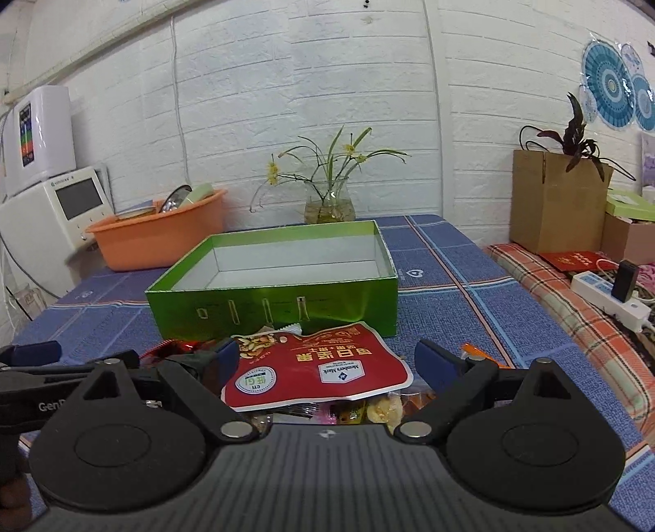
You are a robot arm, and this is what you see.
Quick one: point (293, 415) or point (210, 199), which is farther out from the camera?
point (210, 199)
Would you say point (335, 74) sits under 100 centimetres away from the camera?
yes
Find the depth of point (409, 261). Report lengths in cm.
47.9 centimetres
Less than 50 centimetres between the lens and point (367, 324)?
yes
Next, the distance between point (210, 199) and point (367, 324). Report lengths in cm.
43.6 centimetres
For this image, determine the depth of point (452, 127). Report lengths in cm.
65.1 centimetres
